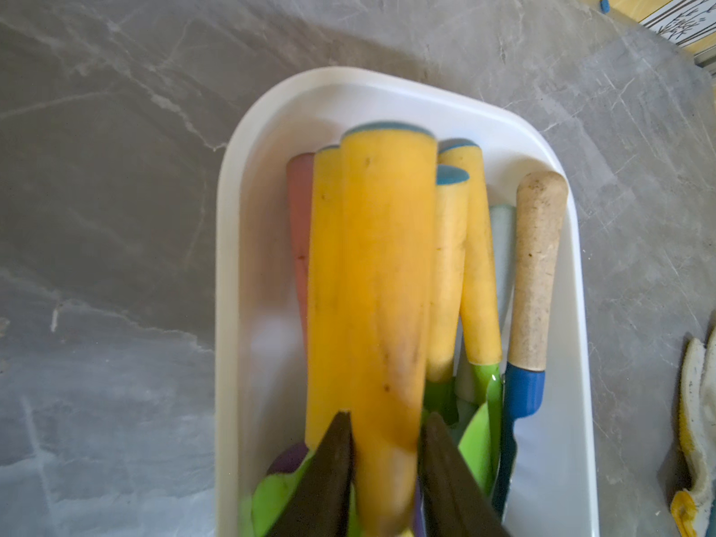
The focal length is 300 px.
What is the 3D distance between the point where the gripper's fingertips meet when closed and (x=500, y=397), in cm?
7.8

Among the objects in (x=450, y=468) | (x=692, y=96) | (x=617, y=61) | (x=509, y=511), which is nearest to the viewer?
(x=450, y=468)

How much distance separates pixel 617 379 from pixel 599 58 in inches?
11.46

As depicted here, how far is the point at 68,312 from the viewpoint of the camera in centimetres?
12.8

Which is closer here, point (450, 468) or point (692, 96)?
point (450, 468)

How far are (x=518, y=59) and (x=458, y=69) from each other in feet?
0.226

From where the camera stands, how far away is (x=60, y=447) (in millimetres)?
126

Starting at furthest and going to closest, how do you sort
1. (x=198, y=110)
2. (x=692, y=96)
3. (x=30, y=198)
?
(x=692, y=96) > (x=198, y=110) > (x=30, y=198)

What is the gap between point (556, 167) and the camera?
0.466 feet

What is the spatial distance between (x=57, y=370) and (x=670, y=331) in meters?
0.480

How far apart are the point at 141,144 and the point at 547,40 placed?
31.3cm

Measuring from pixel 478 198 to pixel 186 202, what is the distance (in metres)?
0.135

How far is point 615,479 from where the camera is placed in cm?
24.9

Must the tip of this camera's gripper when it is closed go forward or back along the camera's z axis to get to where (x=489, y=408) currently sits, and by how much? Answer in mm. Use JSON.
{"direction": "forward", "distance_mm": 42}

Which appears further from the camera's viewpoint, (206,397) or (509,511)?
(509,511)

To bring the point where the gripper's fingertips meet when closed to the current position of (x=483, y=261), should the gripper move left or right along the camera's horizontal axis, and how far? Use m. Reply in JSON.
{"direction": "right", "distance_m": 0.053}

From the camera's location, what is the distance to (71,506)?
126mm

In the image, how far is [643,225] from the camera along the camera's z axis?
286mm

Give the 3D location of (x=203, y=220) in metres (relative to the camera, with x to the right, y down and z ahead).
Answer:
(-0.071, -0.021, 0.146)

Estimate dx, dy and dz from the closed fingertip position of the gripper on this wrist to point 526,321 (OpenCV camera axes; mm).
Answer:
(75, -24, 44)

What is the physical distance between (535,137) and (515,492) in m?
0.189

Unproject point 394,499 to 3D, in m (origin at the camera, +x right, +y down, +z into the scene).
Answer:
(0.010, 0.054, 0.076)

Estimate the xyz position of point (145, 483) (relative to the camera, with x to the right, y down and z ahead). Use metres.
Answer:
(-0.088, 0.083, 0.134)

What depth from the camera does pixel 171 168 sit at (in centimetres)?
14.2

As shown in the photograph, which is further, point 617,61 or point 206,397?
point 617,61

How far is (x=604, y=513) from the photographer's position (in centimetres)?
24.1

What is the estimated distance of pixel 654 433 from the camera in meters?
0.274
